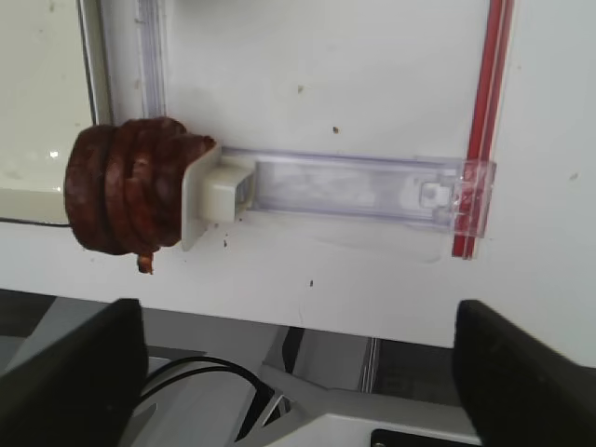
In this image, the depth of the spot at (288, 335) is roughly 569 millimetres.
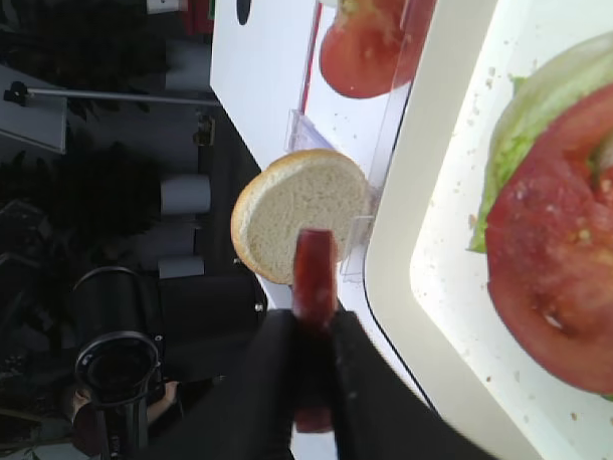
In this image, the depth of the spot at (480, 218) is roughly 191 millimetres.
